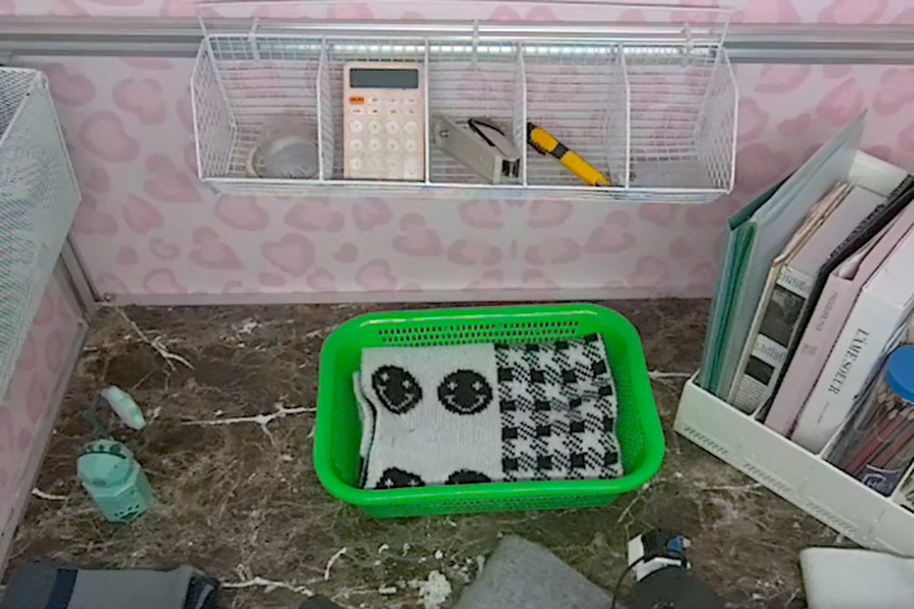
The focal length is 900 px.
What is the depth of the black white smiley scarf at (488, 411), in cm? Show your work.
Edge pixels: (359, 418), (617, 404)
Real span: about 29.2 cm
Span in pixels = sqrt((617 - 359)^2 + (418 - 404)^2) = 258 px
Distance = focal length * real span / span in pixels = 900 * 29.2 / 258 = 101.9 cm
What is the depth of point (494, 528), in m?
1.004
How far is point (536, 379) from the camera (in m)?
1.066
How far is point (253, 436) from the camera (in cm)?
109.3
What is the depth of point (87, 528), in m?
1.013
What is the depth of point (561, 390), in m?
1.065
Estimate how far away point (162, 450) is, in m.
1.082
